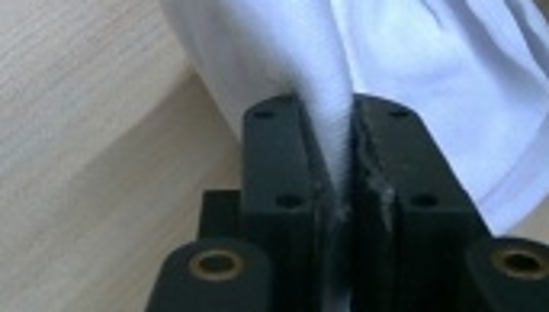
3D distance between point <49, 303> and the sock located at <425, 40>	10.2 cm
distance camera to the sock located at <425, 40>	16.7 cm
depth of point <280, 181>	8.2 cm
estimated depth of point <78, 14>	15.5 cm
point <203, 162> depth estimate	15.9 cm
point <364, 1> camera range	16.5 cm
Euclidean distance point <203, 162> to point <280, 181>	7.8 cm
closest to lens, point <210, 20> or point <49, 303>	point <210, 20>
